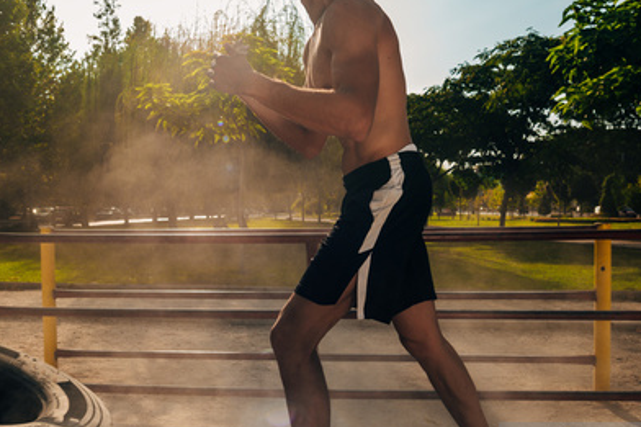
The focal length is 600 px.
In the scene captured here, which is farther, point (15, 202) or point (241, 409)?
point (15, 202)

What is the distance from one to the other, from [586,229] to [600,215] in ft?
256

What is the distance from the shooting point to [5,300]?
8692 millimetres

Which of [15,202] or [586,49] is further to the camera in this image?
[15,202]

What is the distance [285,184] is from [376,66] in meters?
23.5

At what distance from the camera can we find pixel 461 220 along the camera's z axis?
72055 mm

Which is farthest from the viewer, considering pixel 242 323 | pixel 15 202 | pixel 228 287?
pixel 15 202

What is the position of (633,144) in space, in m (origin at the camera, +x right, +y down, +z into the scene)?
(11.77, -2.59, 24.71)

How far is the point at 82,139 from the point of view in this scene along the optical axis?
2741cm

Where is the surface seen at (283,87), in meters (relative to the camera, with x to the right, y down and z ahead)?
(-0.13, -0.43, 2.06)

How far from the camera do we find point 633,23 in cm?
1713

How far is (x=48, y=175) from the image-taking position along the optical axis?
3385cm

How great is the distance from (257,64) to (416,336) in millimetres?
10407

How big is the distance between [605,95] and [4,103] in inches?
938

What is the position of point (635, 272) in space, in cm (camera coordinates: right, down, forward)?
(672, 129, 1397)

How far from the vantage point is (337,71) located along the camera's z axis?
84.2 inches

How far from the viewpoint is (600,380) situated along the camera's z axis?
4415 mm

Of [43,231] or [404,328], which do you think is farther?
[43,231]

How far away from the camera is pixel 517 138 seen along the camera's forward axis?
32.7m

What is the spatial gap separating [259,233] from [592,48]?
665 inches

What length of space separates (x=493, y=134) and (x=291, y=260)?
19.5 m

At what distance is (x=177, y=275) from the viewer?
1210cm

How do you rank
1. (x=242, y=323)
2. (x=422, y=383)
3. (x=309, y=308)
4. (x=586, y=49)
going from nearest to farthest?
(x=309, y=308) → (x=422, y=383) → (x=242, y=323) → (x=586, y=49)
